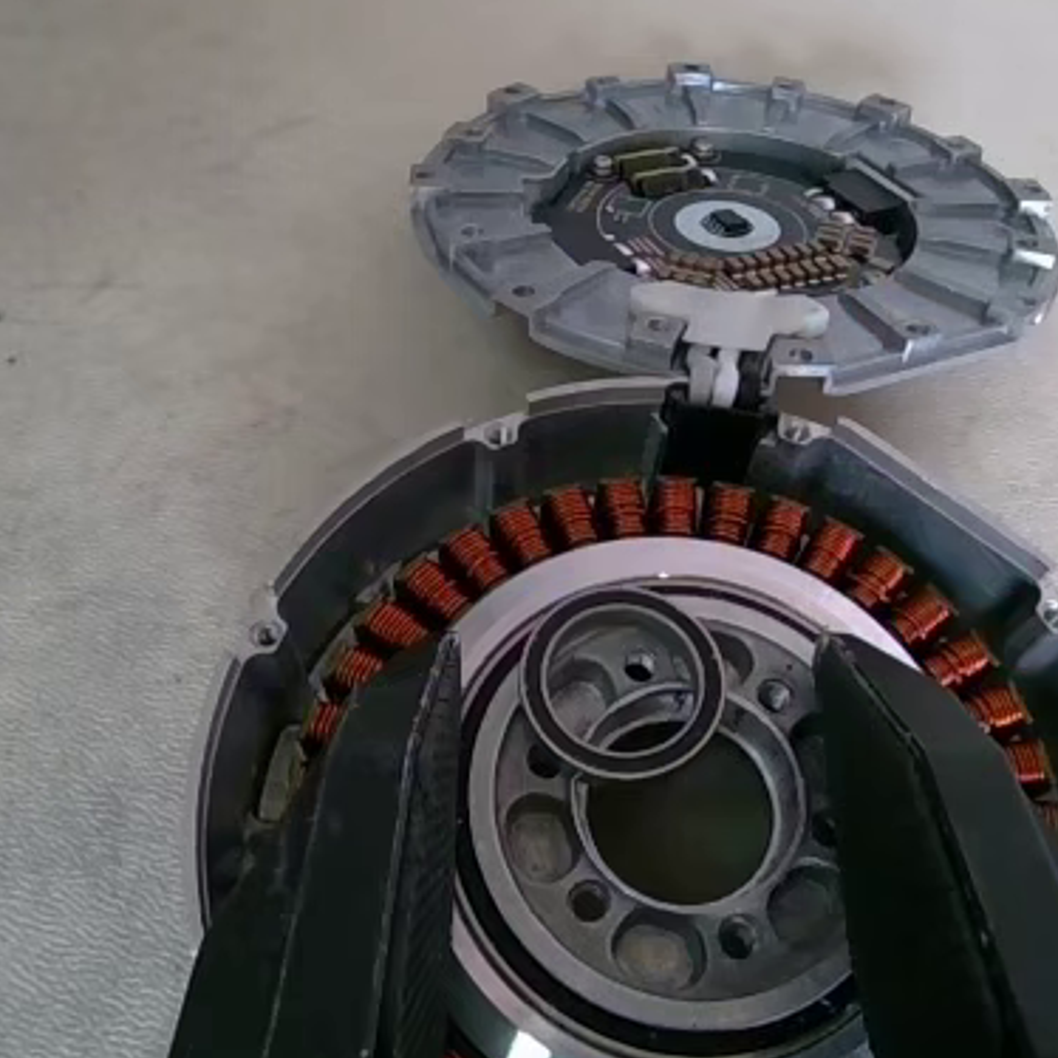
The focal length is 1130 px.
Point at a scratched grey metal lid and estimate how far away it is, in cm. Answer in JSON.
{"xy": [751, 236], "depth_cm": 16.1}
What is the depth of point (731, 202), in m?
0.169
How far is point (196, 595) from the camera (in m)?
0.140
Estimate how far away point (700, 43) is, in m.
0.205
